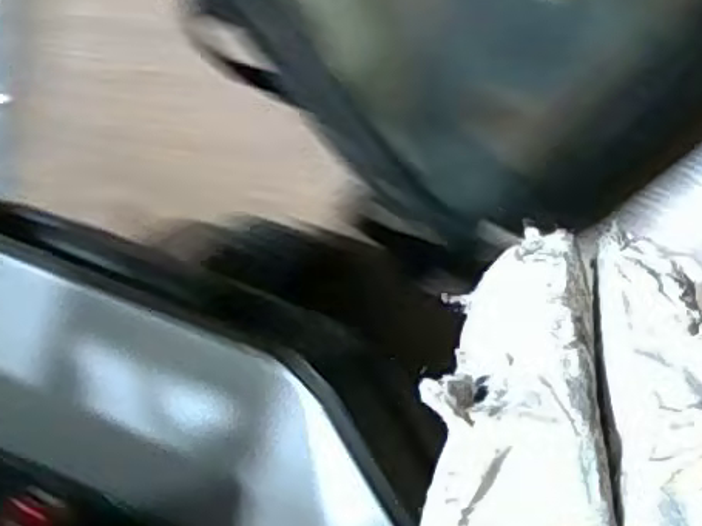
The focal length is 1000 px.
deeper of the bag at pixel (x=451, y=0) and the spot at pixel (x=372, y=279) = spot at pixel (x=372, y=279)
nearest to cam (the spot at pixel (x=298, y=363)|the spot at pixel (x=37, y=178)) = spot at pixel (x=298, y=363)
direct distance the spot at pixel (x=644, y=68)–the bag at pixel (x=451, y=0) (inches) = 3.7
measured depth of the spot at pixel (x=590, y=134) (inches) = 17.1
